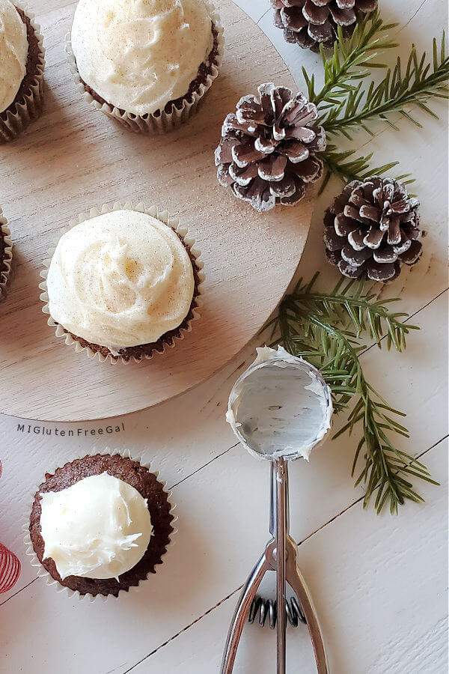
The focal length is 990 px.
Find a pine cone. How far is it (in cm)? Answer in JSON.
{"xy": [270, 148], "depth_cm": 42.0}
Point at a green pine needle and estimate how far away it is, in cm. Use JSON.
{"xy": [346, 380], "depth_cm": 43.9}
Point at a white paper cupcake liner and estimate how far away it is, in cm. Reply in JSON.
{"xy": [185, 240], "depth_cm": 43.4}
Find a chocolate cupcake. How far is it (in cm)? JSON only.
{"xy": [123, 283], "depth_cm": 40.2}
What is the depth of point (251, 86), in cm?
45.0
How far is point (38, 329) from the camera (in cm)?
43.8
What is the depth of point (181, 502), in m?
0.47
